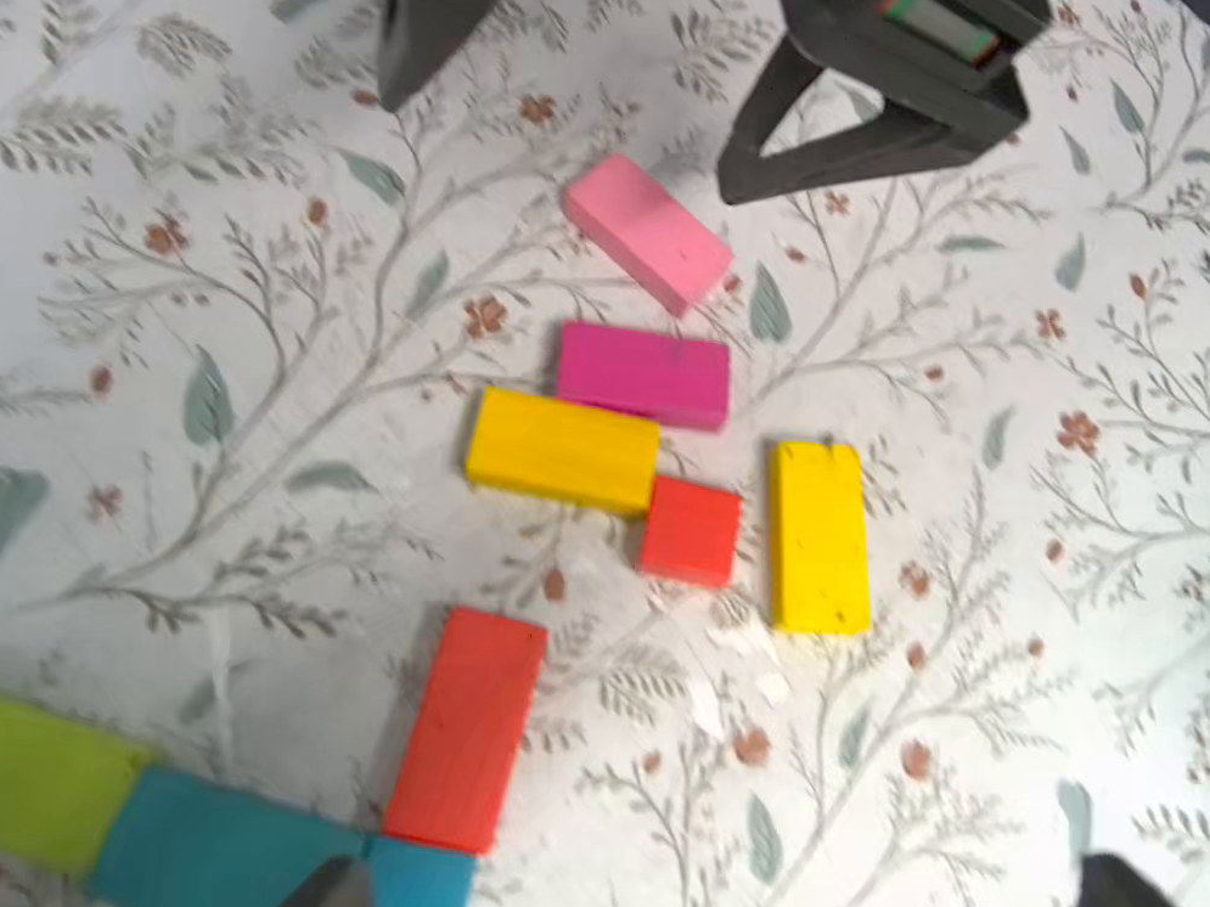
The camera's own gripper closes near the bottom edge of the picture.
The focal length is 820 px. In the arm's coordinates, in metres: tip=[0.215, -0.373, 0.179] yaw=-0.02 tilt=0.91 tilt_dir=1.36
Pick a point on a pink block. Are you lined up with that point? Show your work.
Pink block: at (624, 208)
Spot straight below the gripper: (582, 847)
Error right in the picture ≈ 0.000 m
Error up in the picture ≈ 0.200 m
Picture right, in the arm's axes = (cos(yaw), sin(yaw)) = (cos(-0.02), sin(-0.02)) = (1.000, -0.020)
Picture up, in the arm's axes = (-sin(yaw), cos(yaw)) = (0.020, 1.000)
Move = error right * picture right + error up * picture up = 0.000 * (1.000, -0.020) + 0.200 * (0.020, 1.000) = (0.004, 0.200) m
Target = tip + move = (0.215, -0.373) + (0.004, 0.200) = (0.219, -0.173) m
Distance to move = sqrt(0.004^2 + 0.200^2) = 0.200 m
Lined up (within 0.02 m)? 0.200 >= 0.02, so no
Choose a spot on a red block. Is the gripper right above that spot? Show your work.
Red block: at (494, 649)
Spot straight below the gripper: (582, 847)
Error right in the picture ≈ -0.031 m
Error up in the picture ≈ 0.050 m
Picture right, in the arm's axes = (cos(yaw), sin(yaw)) = (cos(-0.02), sin(-0.02)) = (1.000, -0.020)
Picture up, in the arm's axes = (-sin(yaw), cos(yaw)) = (0.020, 1.000)
Move = error right * picture right + error up * picture up = -0.031 * (1.000, -0.020) + 0.050 * (0.020, 1.000) = (-0.030, 0.051) m
Target = tip + move = (0.215, -0.373) + (-0.030, 0.051) = (0.185, -0.322) m
Distance to move = sqrt((-0.030)^2 + 0.051^2) = 0.059 m
Lined up (within 0.02 m)? 0.059 >= 0.02, so no
